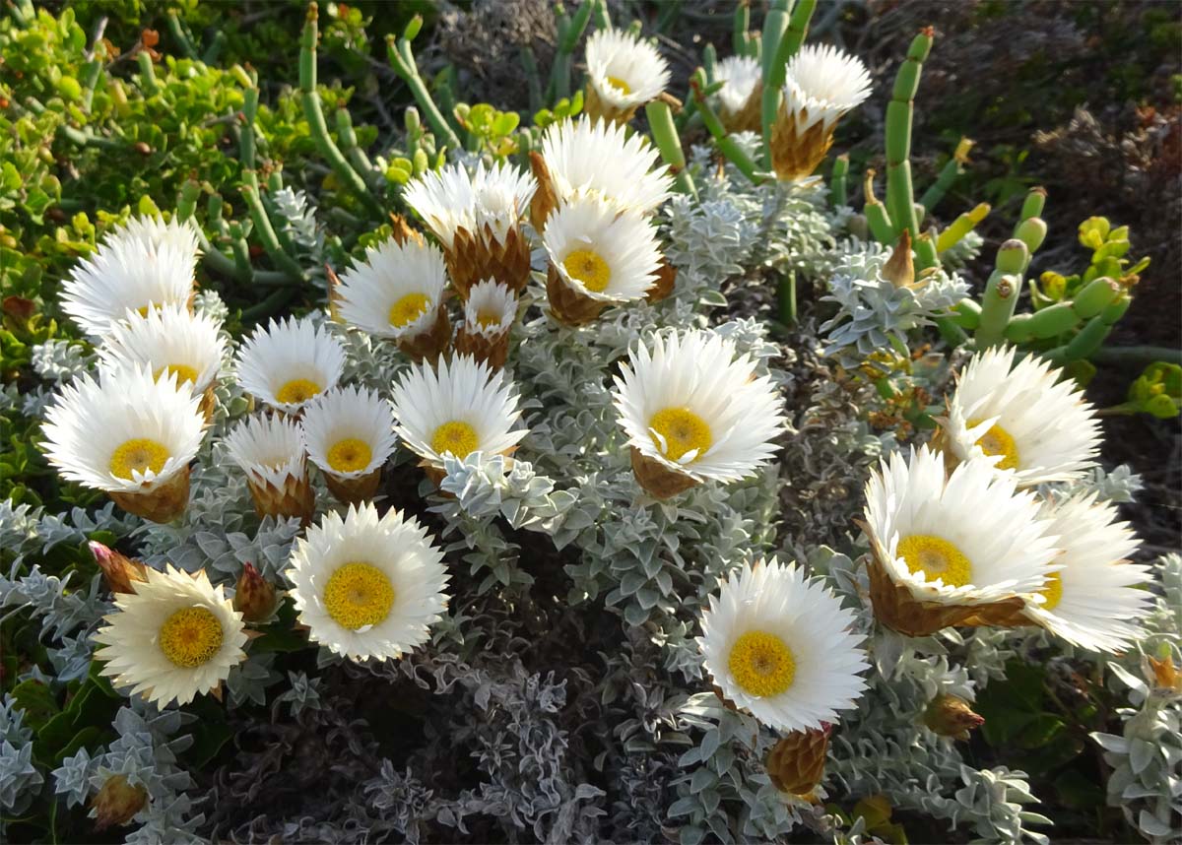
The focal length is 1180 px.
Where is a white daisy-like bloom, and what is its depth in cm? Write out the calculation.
Position in the image: (957, 531)
Opposite edges: (865, 492), (1054, 568)
Size in pixels = √((1054 - 865)² + (568 - 492)²) = 204 px
Real size ≈ 3.6 cm
Depth = focal length · real size / size in pixels = 1180 · 3.6 / 204 = 20.8 cm
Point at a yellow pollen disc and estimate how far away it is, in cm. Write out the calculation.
Position in the image: (936, 559)
Opposite edges: (898, 542), (971, 577)
Size in pixels = √((971 - 898)² + (577 - 542)²) = 81 px
Real size ≈ 1.4 cm
Depth = focal length · real size / size in pixels = 1180 · 1.4 / 81 = 20.4 cm
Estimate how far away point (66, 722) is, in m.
0.22
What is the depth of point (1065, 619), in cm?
21.2
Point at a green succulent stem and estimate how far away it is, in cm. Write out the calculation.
Position in the image: (903, 136)
Opposite edges: (896, 235), (922, 30)
Size in pixels = √((922 - 896)² + (235 - 30)²) = 207 px
Real size ≈ 5.0 cm
Depth = focal length · real size / size in pixels = 1180 · 5.0 / 207 = 28.5 cm
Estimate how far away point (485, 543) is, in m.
0.23
